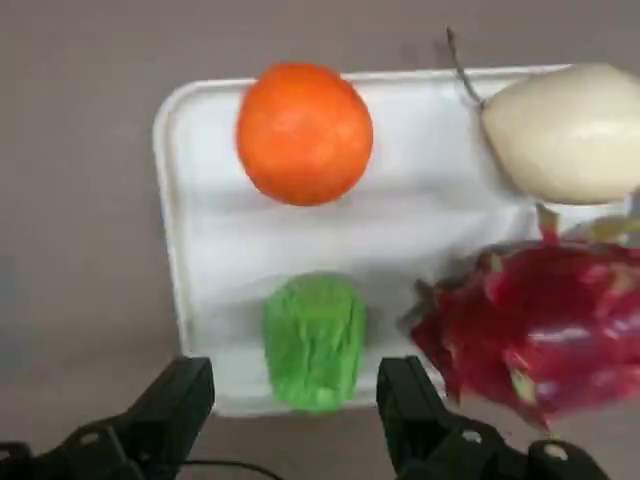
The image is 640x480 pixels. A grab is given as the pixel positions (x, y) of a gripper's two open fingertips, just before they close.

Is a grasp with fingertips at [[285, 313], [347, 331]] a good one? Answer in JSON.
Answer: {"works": false, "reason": "too_narrow"}

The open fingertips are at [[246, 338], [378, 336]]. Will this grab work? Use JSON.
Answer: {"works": true}

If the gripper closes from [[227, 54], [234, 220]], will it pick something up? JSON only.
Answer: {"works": false, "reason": "slips"}

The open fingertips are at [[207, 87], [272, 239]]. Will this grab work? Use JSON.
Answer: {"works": false, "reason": "slips"}

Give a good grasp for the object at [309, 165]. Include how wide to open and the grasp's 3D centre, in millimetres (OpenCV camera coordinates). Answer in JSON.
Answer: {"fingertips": [[221, 121], [382, 158]], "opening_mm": 90, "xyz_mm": [-11, -57, 211]}

